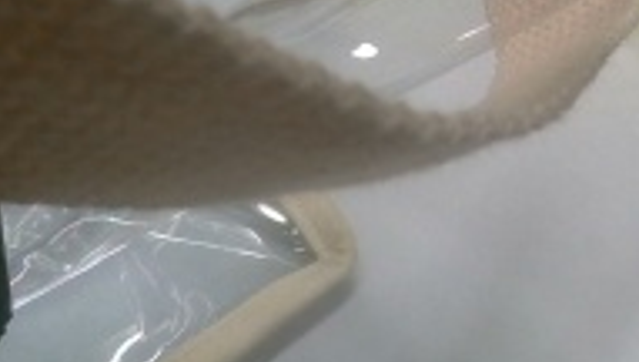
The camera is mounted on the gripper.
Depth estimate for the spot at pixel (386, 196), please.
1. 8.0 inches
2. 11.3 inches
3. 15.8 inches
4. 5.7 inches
1

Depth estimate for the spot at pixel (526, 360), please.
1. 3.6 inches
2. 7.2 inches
2

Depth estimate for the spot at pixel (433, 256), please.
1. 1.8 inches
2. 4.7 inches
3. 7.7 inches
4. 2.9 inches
3

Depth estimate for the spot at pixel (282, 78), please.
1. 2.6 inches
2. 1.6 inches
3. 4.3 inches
2

